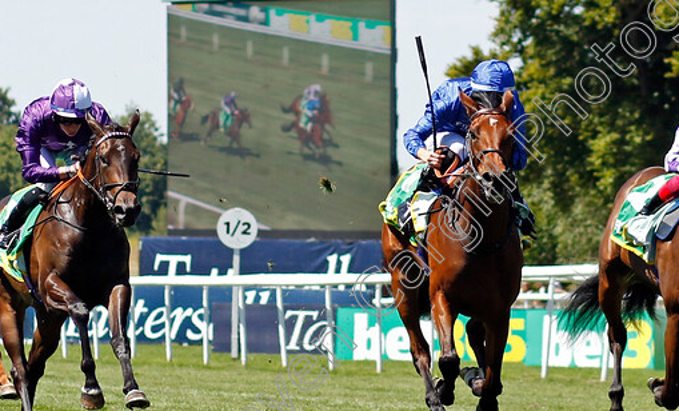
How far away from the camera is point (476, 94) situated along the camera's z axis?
16.8 metres

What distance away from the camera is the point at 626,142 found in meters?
56.6

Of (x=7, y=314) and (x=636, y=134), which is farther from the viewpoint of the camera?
(x=636, y=134)

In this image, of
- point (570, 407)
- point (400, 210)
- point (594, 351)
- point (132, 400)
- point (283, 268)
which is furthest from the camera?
point (283, 268)

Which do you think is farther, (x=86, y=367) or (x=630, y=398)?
(x=630, y=398)

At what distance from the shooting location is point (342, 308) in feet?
127

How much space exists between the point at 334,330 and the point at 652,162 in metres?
21.3

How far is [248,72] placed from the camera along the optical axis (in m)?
59.1

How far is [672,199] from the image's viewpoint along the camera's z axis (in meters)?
17.6

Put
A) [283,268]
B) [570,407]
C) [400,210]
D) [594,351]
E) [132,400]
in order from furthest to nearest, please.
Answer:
[283,268] > [594,351] > [570,407] > [400,210] > [132,400]

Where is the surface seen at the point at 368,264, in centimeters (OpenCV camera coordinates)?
(57, 115, 5546)

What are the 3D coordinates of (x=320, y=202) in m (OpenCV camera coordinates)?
(-0.38, -0.07, 57.89)

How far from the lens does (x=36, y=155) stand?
18.8 metres

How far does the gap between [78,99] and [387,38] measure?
37988 mm

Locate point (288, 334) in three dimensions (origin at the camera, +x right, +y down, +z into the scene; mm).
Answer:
(-671, 1705, 37983)

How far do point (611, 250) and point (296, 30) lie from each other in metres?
39.3

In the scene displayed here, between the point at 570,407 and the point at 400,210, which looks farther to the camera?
the point at 570,407

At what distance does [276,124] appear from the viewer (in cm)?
5872

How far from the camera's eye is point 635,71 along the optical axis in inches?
2360

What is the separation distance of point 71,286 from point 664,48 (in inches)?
1679

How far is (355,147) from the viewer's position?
5702cm

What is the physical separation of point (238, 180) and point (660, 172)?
39.2m

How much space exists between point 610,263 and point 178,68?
39578 mm
